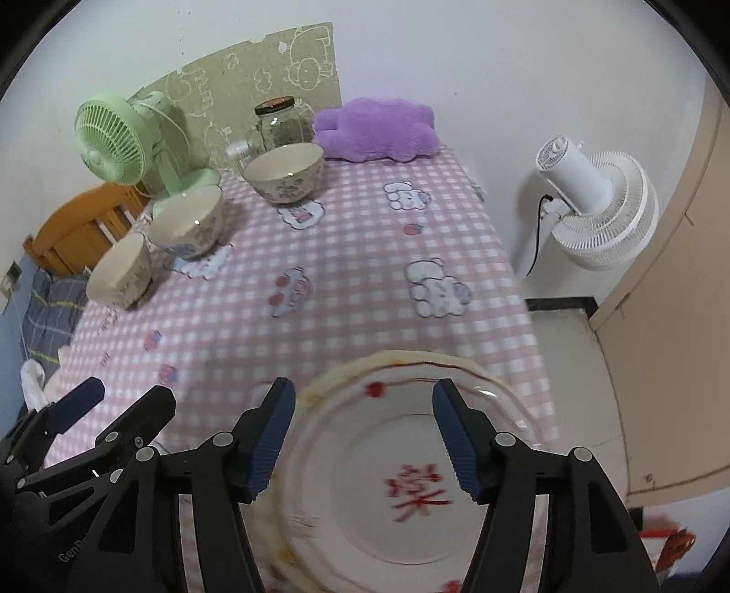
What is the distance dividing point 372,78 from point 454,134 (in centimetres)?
20.7

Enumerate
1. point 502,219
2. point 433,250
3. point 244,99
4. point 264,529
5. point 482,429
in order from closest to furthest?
point 482,429, point 264,529, point 433,250, point 244,99, point 502,219

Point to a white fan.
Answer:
(593, 200)

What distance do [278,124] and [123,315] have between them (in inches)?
15.33

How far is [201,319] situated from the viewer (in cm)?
28.9

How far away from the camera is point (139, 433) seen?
8.4 cm

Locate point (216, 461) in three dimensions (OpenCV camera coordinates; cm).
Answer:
(-4.1, 4.2, 6.4)

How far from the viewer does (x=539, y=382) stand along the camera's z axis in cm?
21.5

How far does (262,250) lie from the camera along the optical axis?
34.0cm

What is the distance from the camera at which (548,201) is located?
1.450 feet

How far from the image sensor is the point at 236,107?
413mm

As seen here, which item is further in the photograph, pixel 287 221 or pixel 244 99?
pixel 244 99

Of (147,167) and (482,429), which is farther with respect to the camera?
(147,167)

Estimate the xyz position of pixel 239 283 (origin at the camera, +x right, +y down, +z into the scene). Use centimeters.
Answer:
(-14.8, -3.5, 31.3)

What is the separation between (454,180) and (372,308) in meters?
0.275

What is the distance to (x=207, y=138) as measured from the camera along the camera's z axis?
0.458 m

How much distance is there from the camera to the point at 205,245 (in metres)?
0.322

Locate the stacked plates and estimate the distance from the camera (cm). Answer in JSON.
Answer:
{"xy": [411, 493], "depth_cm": 16.0}

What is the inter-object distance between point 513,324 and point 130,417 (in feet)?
0.990
